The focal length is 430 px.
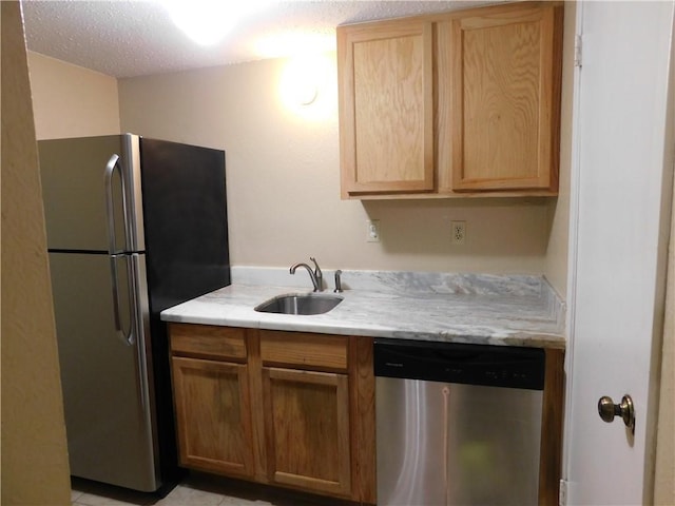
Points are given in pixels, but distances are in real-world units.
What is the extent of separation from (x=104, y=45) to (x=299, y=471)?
7.66ft

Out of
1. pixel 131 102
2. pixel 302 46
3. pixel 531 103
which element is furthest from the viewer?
pixel 131 102

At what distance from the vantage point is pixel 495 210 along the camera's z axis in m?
2.19

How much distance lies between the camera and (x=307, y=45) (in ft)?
7.50

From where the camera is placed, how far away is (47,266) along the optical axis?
1.61 ft

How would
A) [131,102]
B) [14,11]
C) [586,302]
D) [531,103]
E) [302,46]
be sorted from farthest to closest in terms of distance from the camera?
[131,102], [302,46], [531,103], [586,302], [14,11]

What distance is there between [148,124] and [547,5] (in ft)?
7.60

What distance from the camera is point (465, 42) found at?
1832mm

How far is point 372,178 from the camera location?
2018 millimetres

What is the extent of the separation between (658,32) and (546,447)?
141 centimetres

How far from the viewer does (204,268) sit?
2389mm

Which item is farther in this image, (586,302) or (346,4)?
(346,4)

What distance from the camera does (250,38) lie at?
2148mm

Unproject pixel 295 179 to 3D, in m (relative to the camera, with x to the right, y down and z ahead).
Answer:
(-0.24, -0.43, 2.50)

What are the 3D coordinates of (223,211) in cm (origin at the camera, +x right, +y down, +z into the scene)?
(-70, -25, 259)

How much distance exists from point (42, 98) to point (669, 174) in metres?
2.83

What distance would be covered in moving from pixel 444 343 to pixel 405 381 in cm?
22

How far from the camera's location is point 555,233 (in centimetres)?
184

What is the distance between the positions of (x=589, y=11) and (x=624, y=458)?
1.22 meters

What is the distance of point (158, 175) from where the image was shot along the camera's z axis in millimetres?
2008

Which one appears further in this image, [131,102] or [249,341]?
[131,102]

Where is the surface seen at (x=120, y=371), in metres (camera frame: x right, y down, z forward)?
(-1.01, 0.55, 1.98)

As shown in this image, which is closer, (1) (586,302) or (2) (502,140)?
(1) (586,302)
